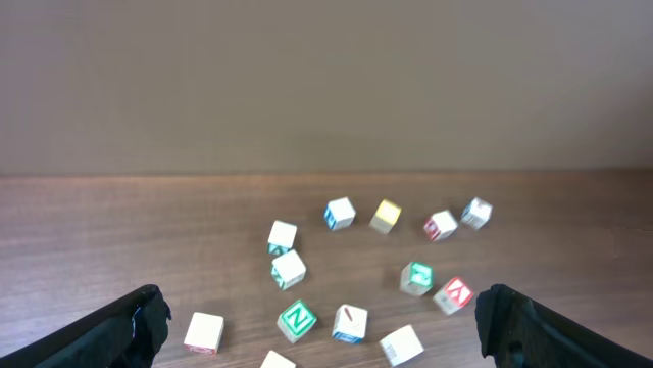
What is the distance between the camera and the blue-printed cube at (x=339, y=213)?

about 447 mm

How far to the left or right of where the gripper is pointing is the blue-printed cube at (x=339, y=213)?

right: 16 mm

Could you tell me how far to the left or right the red-printed white cube at (x=454, y=295) is from the fingers?

right: 158 mm

How far ahead, along the approach direction, is the red-printed white cube at (x=454, y=295) from the gripper fingers?

about 234 mm

